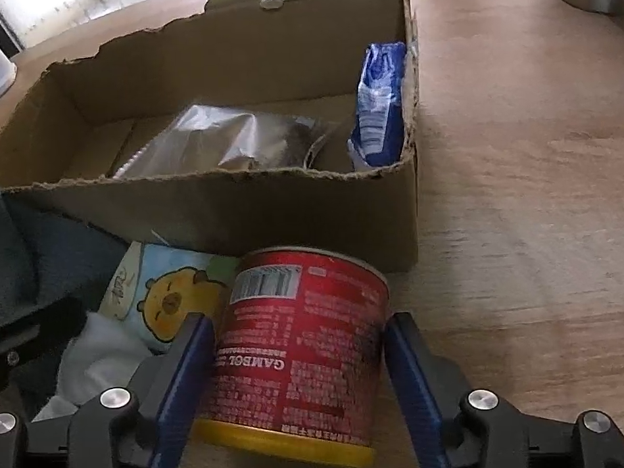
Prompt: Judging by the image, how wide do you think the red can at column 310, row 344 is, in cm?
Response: approx. 4.8 centimetres

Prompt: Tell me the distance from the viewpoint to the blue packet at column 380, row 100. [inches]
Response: approx. 5.4 inches

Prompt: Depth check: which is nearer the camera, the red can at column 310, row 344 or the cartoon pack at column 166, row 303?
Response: the red can

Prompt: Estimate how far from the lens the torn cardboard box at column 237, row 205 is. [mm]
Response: approx. 135 millimetres

